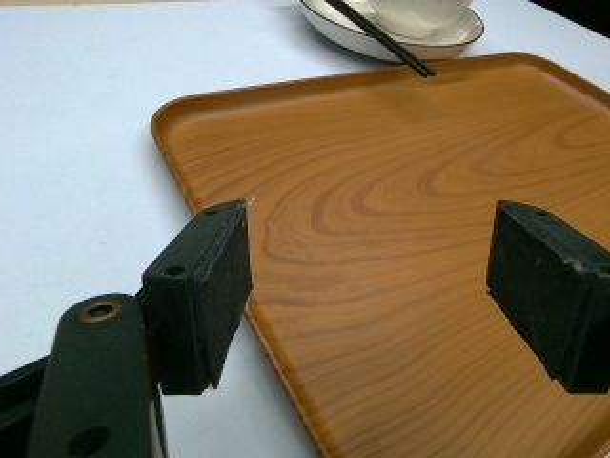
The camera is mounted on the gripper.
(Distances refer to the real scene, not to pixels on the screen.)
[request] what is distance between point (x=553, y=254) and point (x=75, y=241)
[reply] 7.4 inches
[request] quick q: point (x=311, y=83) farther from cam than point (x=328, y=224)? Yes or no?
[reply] yes
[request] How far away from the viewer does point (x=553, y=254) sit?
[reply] 3.0 inches
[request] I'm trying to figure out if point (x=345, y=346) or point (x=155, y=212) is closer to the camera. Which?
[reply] point (x=345, y=346)
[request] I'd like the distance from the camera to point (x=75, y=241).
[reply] 7.5 inches
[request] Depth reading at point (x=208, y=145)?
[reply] 9.6 inches
